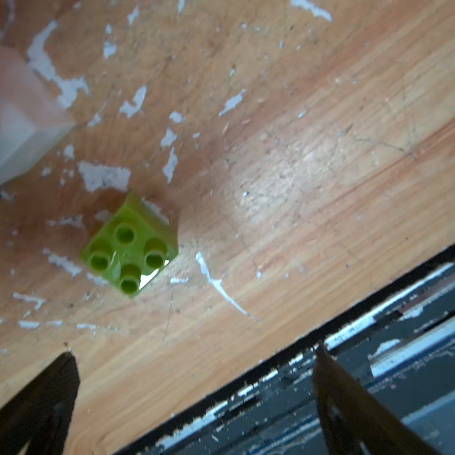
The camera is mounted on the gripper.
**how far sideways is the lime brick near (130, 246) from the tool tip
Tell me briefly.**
About 25 mm left, I think.

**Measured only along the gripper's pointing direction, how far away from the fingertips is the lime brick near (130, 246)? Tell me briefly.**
Around 27 mm forward.

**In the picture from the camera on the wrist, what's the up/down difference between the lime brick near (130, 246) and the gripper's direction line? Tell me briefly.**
Approximately 32 mm up.

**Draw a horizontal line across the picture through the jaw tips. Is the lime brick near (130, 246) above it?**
Yes.

